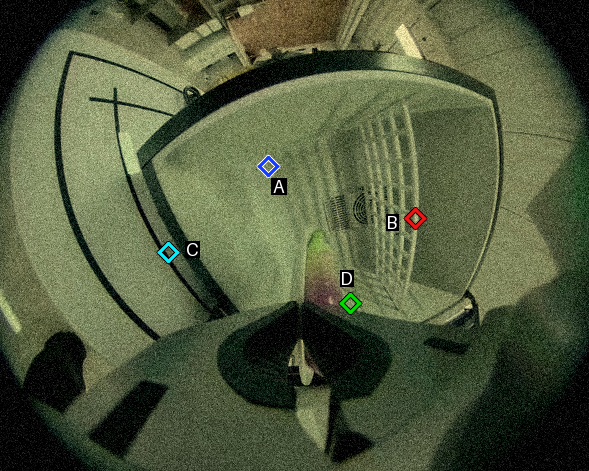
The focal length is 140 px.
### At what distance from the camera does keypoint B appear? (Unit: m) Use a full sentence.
Keypoint B lies at roughly 0.145 m from the camera.

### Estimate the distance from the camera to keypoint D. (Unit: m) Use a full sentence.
The z-distance from the camera to keypoint D is 0.297 m.

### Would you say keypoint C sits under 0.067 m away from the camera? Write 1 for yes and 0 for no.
0

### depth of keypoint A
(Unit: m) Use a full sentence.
By my estimate, keypoint A is 0.276 m from the camera.

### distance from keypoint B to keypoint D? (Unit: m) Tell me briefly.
Straight-line distance, keypoint B to keypoint D: 0.240 m.

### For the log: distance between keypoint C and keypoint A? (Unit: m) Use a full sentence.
The Euclidean distance from keypoint C to keypoint A measures 0.240 m.

